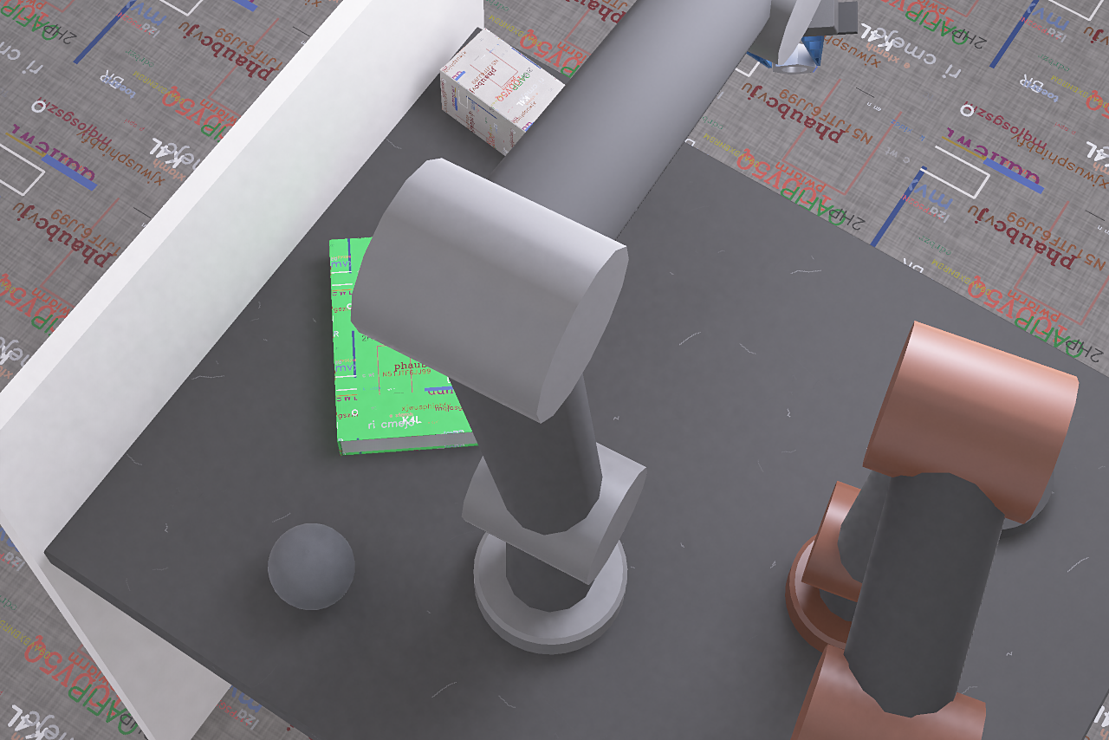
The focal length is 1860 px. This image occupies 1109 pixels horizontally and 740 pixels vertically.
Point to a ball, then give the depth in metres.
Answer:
(311, 567), 1.500 metres

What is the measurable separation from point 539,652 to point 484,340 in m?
0.694

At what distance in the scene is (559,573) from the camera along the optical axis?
4.727ft

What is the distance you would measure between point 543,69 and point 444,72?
92 mm

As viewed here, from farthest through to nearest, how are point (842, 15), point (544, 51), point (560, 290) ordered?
point (544, 51) > point (842, 15) > point (560, 290)

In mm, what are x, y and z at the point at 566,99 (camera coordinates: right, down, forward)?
(6, -149, 1024)

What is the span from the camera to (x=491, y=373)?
2.947 feet

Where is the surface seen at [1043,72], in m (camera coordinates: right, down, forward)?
(0.701, -0.426, 2.663)

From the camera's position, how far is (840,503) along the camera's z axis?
1440mm

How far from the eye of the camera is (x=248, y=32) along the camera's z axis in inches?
104.86

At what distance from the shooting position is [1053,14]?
270.8 centimetres

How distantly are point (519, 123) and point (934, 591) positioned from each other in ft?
2.664

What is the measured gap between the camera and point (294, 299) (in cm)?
168.3

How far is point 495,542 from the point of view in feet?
5.081

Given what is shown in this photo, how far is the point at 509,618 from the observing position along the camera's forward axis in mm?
1520

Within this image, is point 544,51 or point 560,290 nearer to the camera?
point 560,290

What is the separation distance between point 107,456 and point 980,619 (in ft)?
2.470

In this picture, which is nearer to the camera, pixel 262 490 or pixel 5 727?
pixel 262 490
